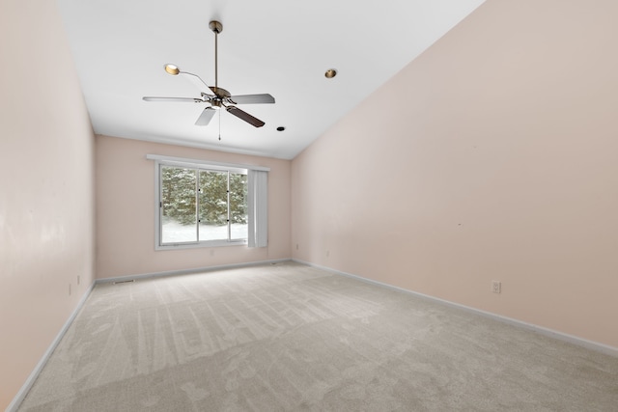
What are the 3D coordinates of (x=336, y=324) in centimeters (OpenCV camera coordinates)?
(28, 121, 261)

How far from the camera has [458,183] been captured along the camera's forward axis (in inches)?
120

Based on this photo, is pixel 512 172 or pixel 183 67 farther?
pixel 183 67

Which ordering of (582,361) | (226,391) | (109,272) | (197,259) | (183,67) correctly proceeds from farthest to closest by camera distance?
(197,259) > (109,272) > (183,67) > (582,361) > (226,391)

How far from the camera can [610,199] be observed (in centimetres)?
205

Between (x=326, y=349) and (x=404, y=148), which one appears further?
(x=404, y=148)

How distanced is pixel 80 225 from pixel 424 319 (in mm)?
4168

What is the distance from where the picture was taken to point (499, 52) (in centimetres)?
271

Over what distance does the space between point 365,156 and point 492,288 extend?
2548 millimetres

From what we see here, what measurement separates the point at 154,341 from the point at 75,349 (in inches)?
23.0

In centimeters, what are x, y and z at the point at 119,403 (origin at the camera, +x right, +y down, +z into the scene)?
(-112, 116, 151)

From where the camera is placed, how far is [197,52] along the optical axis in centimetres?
288

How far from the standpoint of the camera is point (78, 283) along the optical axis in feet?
10.1

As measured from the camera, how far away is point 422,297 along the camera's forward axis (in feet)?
11.1

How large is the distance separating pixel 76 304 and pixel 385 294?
381 centimetres

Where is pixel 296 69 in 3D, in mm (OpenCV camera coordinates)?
(-160, -1804, 3402)

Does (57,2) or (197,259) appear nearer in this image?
(57,2)

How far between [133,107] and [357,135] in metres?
3.50

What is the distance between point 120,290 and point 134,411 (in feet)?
9.91

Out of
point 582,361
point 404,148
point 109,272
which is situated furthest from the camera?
point 109,272

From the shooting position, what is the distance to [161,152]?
15.9 ft

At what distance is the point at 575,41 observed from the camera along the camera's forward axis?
2230mm

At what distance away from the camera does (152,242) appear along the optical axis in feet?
15.5
